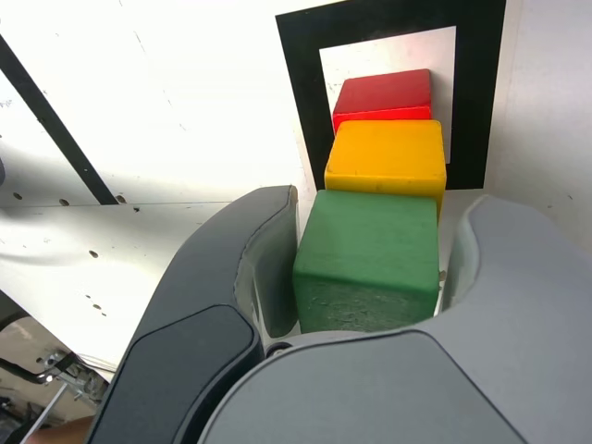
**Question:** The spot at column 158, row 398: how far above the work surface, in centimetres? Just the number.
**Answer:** 16.4

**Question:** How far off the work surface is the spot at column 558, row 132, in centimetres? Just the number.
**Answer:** 0.0

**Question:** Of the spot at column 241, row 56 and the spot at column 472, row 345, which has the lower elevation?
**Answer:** spot at column 241, row 56

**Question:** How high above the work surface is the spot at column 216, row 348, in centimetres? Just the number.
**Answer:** 15.3

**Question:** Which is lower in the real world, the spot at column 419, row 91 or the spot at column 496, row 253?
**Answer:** spot at column 419, row 91

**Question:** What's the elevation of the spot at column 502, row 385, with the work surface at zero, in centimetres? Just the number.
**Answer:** 15.2

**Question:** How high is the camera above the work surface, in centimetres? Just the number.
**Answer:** 18.1

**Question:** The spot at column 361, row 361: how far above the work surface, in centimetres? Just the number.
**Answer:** 15.3

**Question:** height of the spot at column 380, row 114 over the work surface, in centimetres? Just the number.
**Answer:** 4.0

